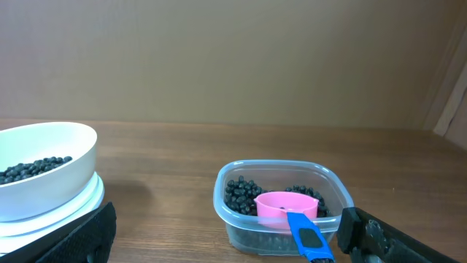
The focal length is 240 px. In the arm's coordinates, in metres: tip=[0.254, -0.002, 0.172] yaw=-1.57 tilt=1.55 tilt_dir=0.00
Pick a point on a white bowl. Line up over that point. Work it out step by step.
White bowl: pixel (31, 142)
Going straight down, the gripper lands: below the picture
Offset right in the picture: about -0.304 m
Offset up in the picture: about 0.244 m
Picture right, in the arm's axes = (cos(yaw), sin(yaw)) = (cos(-1.57), sin(-1.57)) = (0.001, -1.000)
Picture up, in the arm's axes = (-sin(yaw), cos(yaw)) = (1.000, 0.001)
Move = offset right * picture right + offset up * picture up = -0.304 * (0.001, -1.000) + 0.244 * (1.000, 0.001) = (0.244, 0.304) m
Goal = tip + move = (0.254, -0.002) + (0.244, 0.304) = (0.498, 0.302) m
Distance to move = sqrt(0.244^2 + 0.304^2) = 0.390 m
Lined up already (within 0.02 m)? 0.390 >= 0.02, so no
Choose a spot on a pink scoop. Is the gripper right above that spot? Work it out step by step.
Pink scoop: pixel (300, 201)
Going straight down, the gripper lands: below the picture
Offset right in the picture: about 0.095 m
Offset up in the picture: about 0.170 m
Picture right, in the arm's axes = (cos(yaw), sin(yaw)) = (cos(-1.57), sin(-1.57)) = (0.001, -1.000)
Picture up, in the arm's axes = (-sin(yaw), cos(yaw)) = (1.000, 0.001)
Move = offset right * picture right + offset up * picture up = 0.095 * (0.001, -1.000) + 0.170 * (1.000, 0.001) = (0.170, -0.095) m
Goal = tip + move = (0.254, -0.002) + (0.170, -0.095) = (0.424, -0.097) m
Distance to move = sqrt(0.170^2 + (-0.095)^2) = 0.195 m
Lined up (within 0.02 m)? 0.195 >= 0.02, so no
